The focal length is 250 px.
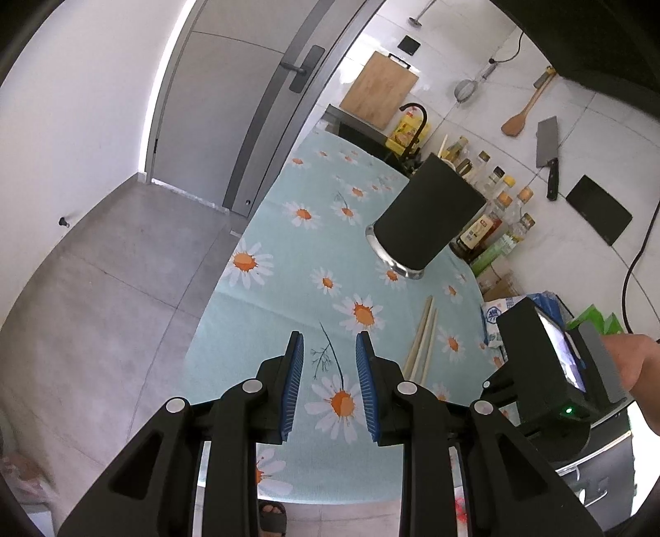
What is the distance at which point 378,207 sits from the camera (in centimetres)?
49.5

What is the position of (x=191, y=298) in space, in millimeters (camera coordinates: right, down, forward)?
(-663, 106, 1076)

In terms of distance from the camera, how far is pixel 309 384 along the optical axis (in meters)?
0.188

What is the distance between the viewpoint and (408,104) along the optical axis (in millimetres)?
875

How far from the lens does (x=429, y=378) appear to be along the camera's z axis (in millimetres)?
255

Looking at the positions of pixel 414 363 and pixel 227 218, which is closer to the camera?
pixel 414 363

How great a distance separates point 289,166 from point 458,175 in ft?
0.942

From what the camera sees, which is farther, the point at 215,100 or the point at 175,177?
the point at 175,177

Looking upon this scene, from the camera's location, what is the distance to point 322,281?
0.893 ft

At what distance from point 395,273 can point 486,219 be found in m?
0.328

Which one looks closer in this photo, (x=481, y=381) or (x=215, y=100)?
(x=481, y=381)

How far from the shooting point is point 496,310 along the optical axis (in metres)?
0.408

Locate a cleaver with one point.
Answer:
(548, 153)

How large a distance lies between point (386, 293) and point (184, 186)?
163.0 centimetres

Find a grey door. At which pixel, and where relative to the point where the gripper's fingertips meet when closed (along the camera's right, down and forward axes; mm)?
(231, 103), offset (-538, -962, 933)

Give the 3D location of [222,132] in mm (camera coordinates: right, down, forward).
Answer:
(-613, -809, 1179)

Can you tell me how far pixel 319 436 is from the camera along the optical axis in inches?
6.34

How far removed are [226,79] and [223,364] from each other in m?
1.439

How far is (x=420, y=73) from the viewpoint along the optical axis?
2.949 feet
